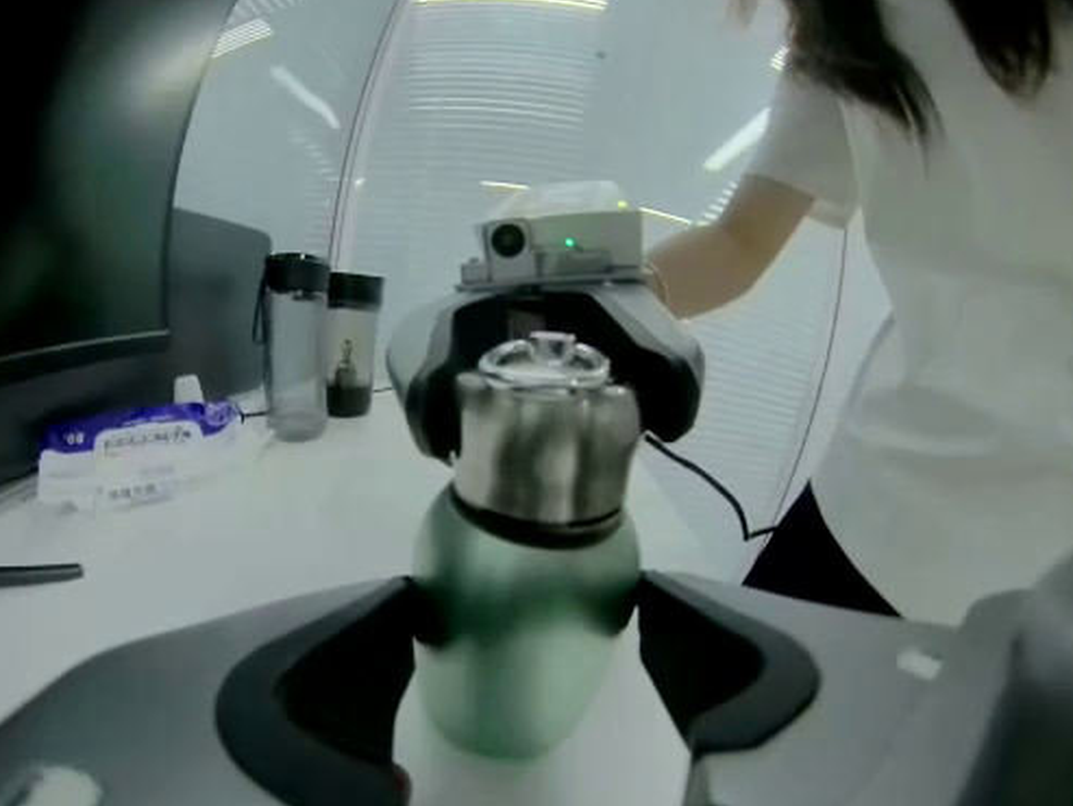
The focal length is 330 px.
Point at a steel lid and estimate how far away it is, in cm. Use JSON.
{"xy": [549, 441], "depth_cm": 7.4}
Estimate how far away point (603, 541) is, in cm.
8.6
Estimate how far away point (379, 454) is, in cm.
33.1
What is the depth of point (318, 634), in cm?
6.2
